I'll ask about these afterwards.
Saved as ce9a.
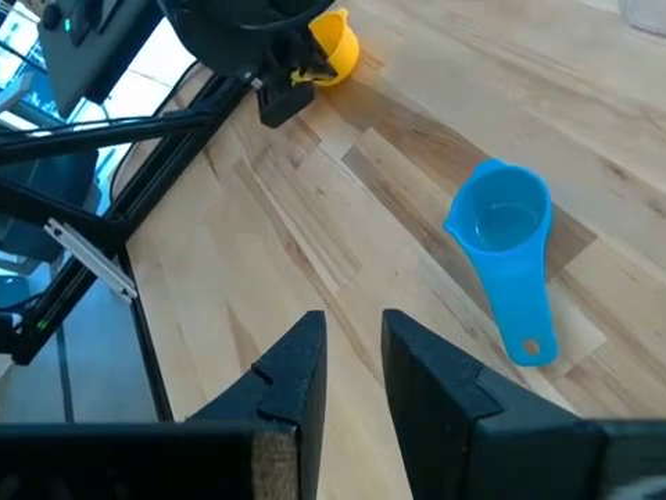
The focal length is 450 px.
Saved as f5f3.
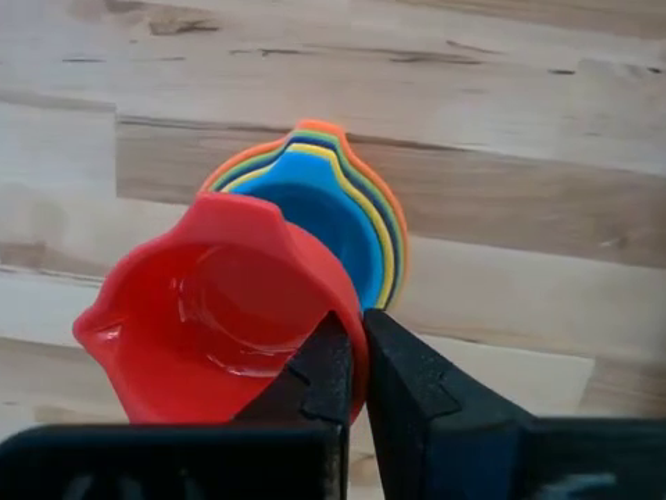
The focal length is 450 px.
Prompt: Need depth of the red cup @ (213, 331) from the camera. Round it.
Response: 13 centimetres

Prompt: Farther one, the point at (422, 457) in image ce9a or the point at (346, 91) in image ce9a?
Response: the point at (346, 91) in image ce9a

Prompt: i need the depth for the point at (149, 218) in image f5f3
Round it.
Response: 22 centimetres

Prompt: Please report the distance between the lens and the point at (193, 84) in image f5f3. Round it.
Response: 20 centimetres

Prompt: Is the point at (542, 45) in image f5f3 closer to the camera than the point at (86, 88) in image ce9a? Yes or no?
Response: yes

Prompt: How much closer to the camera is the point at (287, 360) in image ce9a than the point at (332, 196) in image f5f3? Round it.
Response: 7 centimetres

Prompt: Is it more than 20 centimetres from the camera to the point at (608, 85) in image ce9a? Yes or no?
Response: yes

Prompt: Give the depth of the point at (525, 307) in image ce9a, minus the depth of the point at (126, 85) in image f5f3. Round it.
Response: 8 centimetres

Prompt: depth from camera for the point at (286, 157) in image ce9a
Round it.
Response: 51 centimetres

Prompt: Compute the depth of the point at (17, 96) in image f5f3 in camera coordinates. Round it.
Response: 20 centimetres

